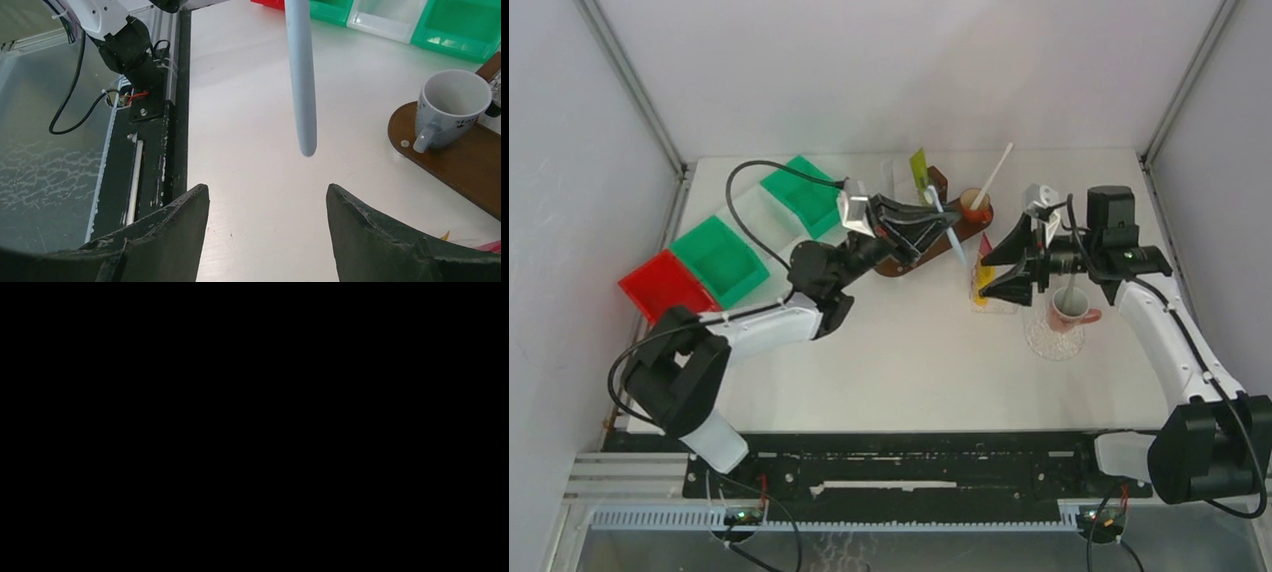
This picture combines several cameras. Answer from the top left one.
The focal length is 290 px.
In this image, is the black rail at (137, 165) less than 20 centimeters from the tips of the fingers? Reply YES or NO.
NO.
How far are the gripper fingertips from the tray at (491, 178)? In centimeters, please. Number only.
33.6
